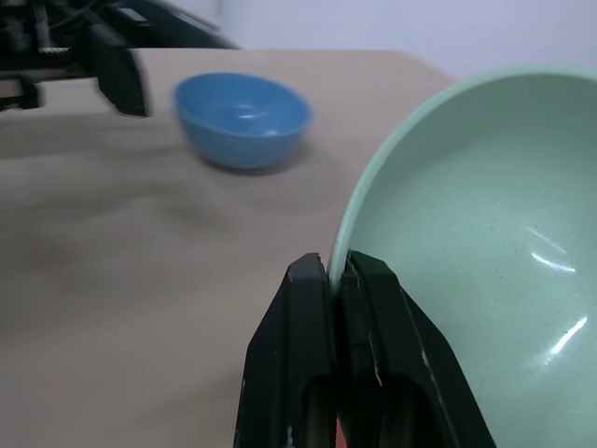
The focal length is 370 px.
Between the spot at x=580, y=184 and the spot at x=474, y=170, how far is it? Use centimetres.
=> It's about 4.1 centimeters.
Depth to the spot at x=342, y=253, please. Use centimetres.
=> Somewhere near 8.5 centimeters.
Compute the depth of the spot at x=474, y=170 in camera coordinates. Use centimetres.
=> It's about 11.8 centimeters away.
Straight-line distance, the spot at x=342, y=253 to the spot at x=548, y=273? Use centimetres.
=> ~9.2 centimeters
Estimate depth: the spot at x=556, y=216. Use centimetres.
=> I'd estimate 12.8 centimeters.
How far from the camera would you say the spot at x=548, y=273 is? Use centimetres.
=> The spot at x=548, y=273 sits about 13.0 centimeters away.
